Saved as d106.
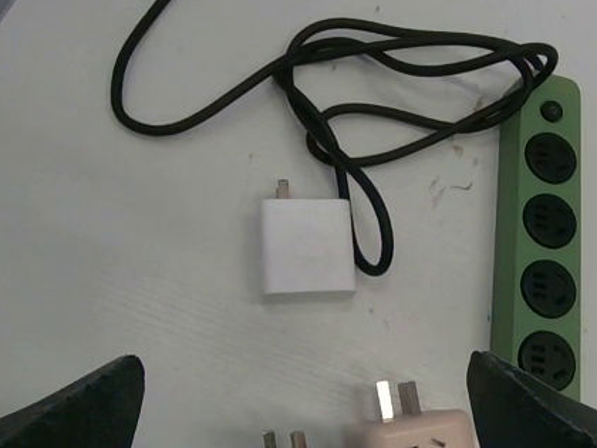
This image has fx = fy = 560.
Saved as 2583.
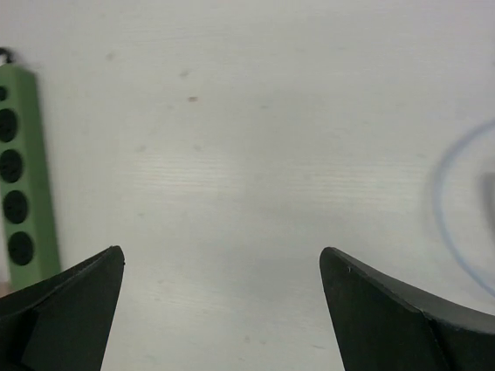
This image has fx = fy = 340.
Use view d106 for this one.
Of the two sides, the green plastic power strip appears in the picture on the right.
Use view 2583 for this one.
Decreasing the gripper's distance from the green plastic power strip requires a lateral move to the left.
